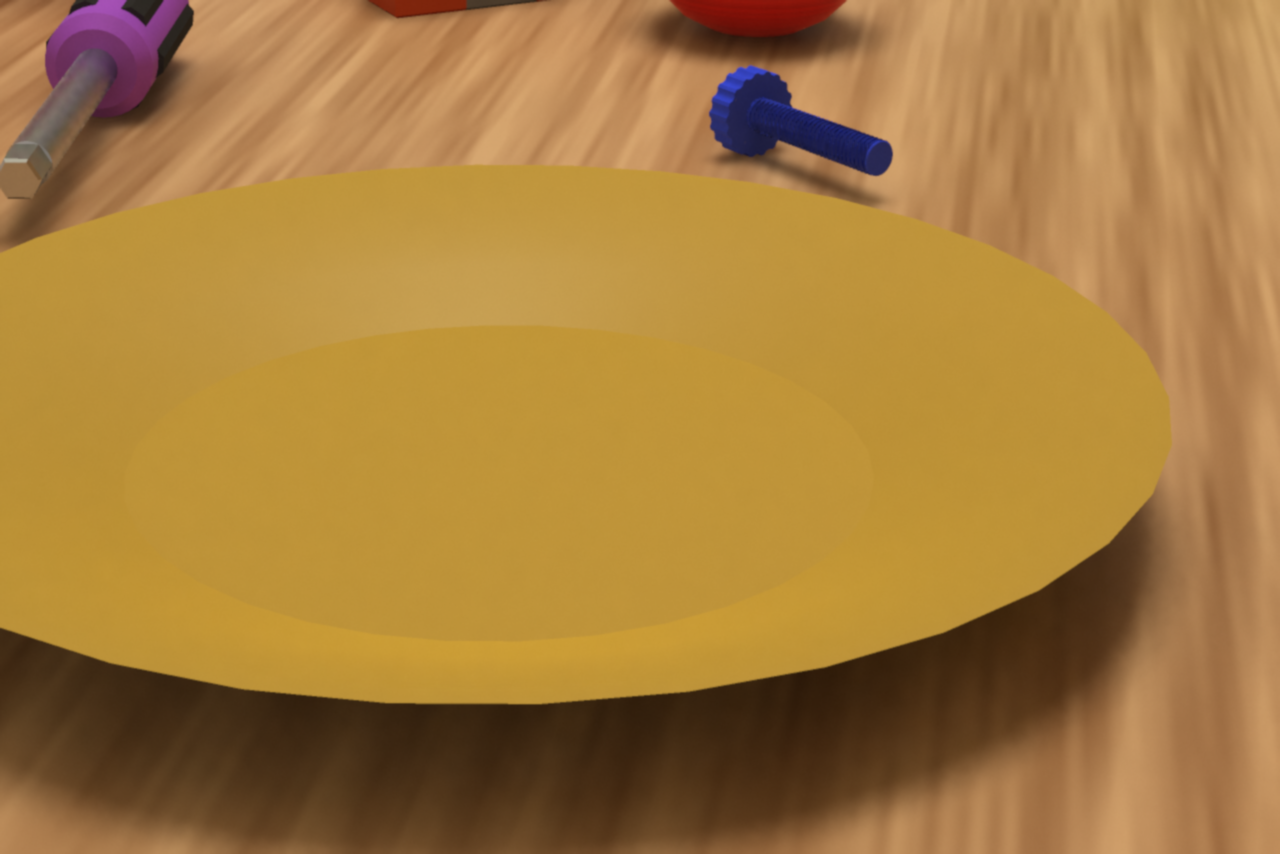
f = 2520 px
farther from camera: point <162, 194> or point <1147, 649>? point <162, 194>
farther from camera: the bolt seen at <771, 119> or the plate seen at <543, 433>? bolt
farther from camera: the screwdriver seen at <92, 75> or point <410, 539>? screwdriver seen at <92, 75>
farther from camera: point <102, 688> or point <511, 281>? point <511, 281>
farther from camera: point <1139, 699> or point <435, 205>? point <435, 205>
